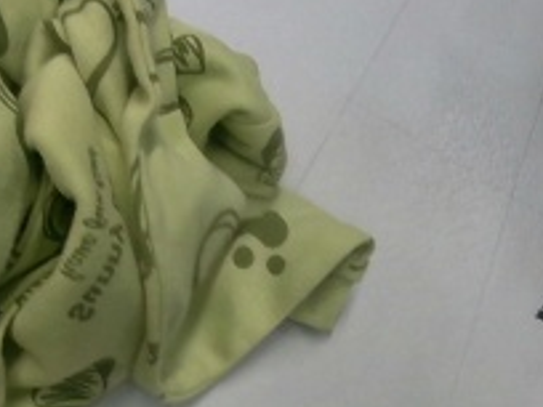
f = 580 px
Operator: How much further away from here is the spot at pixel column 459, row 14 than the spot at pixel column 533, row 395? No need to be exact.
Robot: 123mm
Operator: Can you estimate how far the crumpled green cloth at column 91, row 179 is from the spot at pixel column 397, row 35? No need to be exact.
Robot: 240mm
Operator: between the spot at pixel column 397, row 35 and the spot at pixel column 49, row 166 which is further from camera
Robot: the spot at pixel column 397, row 35
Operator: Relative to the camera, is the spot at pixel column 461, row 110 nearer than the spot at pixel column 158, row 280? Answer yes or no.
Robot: no
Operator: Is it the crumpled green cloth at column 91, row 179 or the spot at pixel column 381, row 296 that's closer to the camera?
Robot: the crumpled green cloth at column 91, row 179
